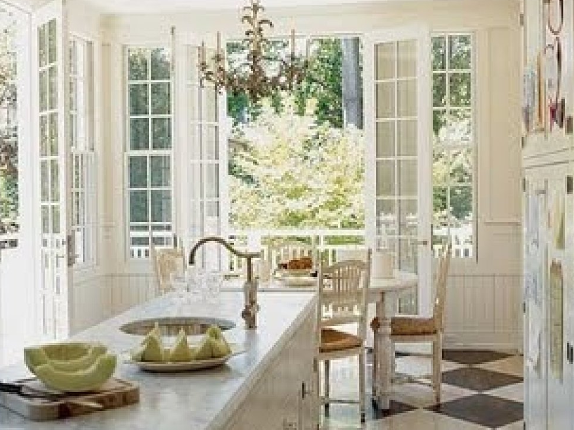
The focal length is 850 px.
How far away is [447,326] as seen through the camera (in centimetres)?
719

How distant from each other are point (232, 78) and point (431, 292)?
2.49m

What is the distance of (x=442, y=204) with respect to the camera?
715 cm

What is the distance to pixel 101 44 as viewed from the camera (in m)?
7.37

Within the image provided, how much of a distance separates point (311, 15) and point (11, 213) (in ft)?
14.3

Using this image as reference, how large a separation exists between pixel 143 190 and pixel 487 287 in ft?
10.0

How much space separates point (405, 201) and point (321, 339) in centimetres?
210

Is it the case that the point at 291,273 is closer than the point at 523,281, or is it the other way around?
the point at 523,281

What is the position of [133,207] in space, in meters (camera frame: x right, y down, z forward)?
(-1.34, -0.06, 7.44)

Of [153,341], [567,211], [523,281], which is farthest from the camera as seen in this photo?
[523,281]

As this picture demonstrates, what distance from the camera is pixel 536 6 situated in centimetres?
298

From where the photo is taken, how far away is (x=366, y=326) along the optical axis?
17.3 feet

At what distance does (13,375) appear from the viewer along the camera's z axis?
1907 millimetres

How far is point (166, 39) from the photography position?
24.1 feet

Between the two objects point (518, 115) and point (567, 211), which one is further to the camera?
point (518, 115)

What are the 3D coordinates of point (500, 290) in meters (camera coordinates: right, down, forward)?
(1.78, 0.63, 7.09)

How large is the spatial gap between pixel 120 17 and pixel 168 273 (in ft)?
8.87

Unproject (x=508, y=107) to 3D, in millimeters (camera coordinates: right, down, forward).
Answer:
(1832, -892, 7033)

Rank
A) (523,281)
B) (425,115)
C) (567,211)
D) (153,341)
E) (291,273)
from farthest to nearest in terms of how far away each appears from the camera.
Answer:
(425,115)
(291,273)
(523,281)
(567,211)
(153,341)

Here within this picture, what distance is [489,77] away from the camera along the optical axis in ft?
23.2

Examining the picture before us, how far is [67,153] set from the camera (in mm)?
5482

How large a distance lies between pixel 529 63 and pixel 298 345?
4.39 ft
